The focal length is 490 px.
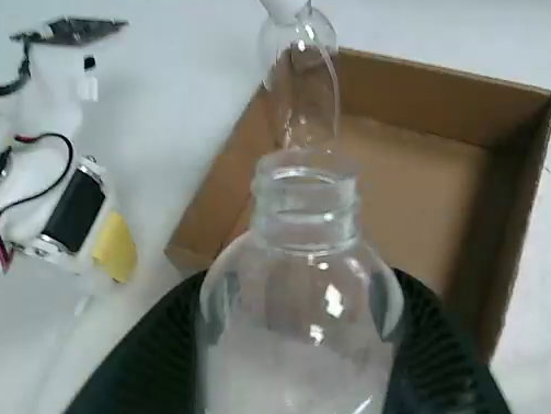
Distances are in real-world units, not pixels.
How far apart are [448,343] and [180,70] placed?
0.337 meters

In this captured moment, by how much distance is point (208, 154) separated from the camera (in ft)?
1.125

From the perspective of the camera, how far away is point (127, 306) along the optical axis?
0.970 ft

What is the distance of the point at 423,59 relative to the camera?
1.161ft

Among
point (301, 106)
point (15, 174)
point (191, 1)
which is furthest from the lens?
point (191, 1)

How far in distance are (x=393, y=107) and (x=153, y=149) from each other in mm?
166

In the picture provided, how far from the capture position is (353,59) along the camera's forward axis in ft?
0.946

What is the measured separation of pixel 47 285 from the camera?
0.312m

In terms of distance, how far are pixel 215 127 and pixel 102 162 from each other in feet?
0.266

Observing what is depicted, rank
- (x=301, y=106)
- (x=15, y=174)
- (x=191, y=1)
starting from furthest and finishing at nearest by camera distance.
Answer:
1. (x=191, y=1)
2. (x=301, y=106)
3. (x=15, y=174)

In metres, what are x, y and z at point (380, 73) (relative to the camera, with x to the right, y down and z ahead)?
(0.062, -0.078, 0.289)

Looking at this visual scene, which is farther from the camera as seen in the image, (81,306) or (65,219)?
(81,306)

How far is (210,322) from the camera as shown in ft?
0.364

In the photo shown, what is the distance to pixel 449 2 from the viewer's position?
1.246 feet

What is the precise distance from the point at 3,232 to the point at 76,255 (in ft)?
0.102

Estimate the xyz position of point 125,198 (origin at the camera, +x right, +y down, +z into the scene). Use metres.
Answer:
(-0.099, -0.005, 0.335)

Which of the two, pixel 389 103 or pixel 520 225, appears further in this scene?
pixel 389 103

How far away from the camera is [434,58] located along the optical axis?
353 millimetres

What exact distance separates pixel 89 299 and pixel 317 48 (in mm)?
195

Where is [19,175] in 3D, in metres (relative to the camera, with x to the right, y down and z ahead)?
(-0.104, -0.013, 0.211)

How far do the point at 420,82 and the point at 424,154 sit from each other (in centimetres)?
4.8

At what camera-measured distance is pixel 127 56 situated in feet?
1.332

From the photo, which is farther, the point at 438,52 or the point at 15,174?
the point at 438,52
